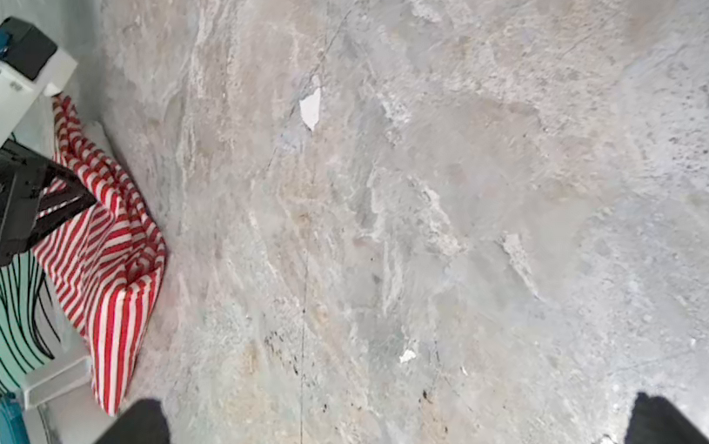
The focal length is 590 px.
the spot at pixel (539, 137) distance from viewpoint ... 19.0 centimetres
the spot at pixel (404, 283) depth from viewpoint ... 26.0 centimetres
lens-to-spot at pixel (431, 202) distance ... 23.5 centimetres
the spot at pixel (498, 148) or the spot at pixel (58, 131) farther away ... the spot at pixel (58, 131)
